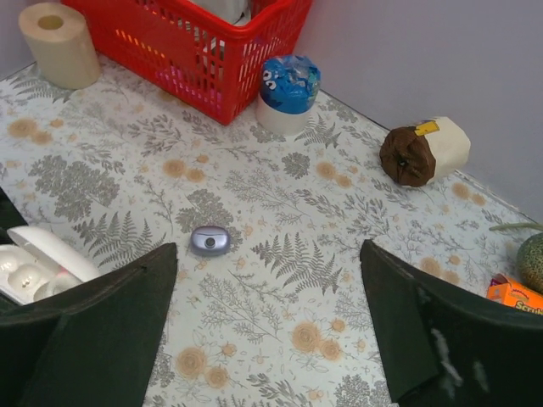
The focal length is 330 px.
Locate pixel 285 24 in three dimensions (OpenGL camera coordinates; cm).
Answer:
(2.4, 32.0, -57.9)

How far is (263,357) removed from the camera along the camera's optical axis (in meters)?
0.48

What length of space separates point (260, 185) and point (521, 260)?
0.49 meters

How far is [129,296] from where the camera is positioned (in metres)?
0.10

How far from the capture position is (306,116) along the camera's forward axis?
65.5cm

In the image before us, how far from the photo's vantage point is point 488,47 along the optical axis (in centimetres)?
54.6

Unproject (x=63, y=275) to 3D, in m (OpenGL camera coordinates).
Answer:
(-0.122, -0.040, -0.193)

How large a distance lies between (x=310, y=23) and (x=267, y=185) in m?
0.36

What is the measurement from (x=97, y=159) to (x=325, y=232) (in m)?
0.42

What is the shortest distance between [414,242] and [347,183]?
0.17m

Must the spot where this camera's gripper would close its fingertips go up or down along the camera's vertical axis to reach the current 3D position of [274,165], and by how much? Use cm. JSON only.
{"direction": "up", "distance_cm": 9.9}

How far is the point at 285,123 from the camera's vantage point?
648 mm

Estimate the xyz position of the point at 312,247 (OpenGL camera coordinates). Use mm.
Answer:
(71, -69, -578)

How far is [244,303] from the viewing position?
515mm

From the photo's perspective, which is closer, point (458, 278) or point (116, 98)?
point (458, 278)

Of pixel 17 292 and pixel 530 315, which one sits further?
pixel 17 292

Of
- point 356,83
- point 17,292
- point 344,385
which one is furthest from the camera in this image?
point 356,83

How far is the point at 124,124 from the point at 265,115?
27.1 centimetres

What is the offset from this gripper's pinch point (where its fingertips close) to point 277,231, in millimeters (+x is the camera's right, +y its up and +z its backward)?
(10, -24, -431)

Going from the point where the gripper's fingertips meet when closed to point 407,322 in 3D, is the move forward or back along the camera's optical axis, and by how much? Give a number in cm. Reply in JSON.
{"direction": "back", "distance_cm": 5.4}

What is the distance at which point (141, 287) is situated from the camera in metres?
0.10

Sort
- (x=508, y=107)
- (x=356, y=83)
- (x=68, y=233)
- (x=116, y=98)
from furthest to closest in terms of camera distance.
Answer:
(x=356, y=83) > (x=116, y=98) > (x=508, y=107) > (x=68, y=233)

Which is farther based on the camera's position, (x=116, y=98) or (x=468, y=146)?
(x=116, y=98)

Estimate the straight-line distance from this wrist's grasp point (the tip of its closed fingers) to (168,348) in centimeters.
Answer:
39.6

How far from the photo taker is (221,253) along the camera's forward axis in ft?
1.75

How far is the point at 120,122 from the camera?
63.1cm

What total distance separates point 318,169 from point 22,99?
57.7cm
